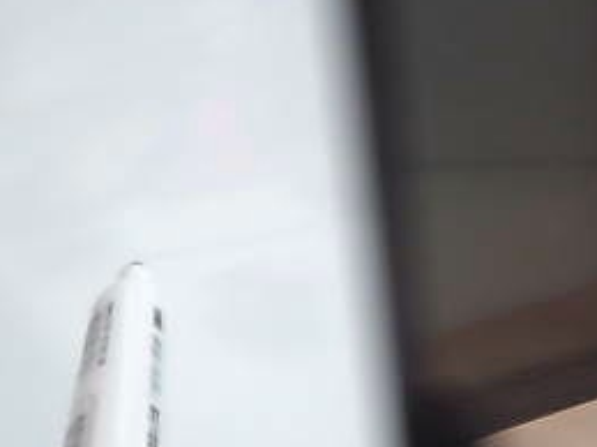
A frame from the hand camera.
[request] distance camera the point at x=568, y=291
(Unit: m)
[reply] ~2.54 metres
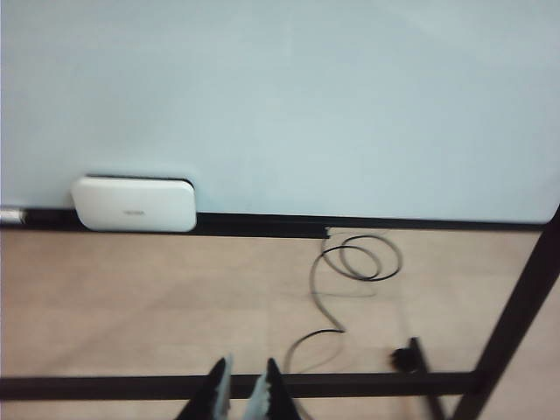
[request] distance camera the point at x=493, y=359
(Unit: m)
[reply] ~0.65 metres
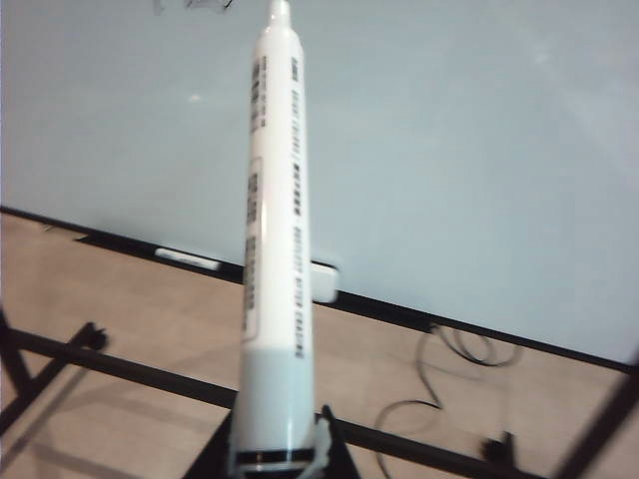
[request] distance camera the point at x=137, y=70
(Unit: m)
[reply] ~0.60 metres
